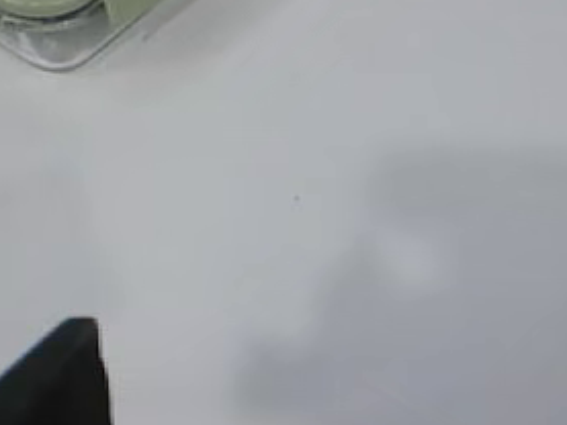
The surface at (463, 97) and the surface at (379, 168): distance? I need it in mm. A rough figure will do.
approx. 55 mm
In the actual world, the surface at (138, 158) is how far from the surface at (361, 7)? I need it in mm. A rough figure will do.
approx. 129 mm
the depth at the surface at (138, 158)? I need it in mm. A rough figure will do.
approx. 410 mm
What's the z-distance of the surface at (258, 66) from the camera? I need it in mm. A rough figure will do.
approx. 439 mm
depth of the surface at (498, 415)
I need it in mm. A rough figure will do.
approx. 355 mm
